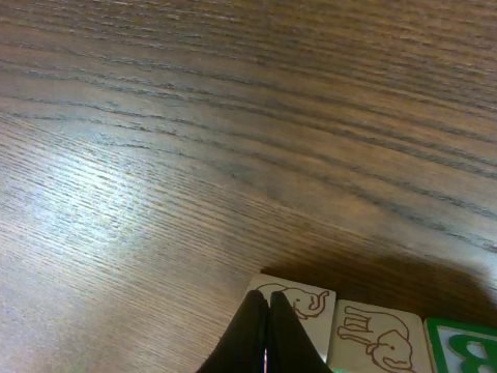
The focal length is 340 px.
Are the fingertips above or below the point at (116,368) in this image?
above
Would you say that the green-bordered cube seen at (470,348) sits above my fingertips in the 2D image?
no
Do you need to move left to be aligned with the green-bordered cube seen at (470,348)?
no
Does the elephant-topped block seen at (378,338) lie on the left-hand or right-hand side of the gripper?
right
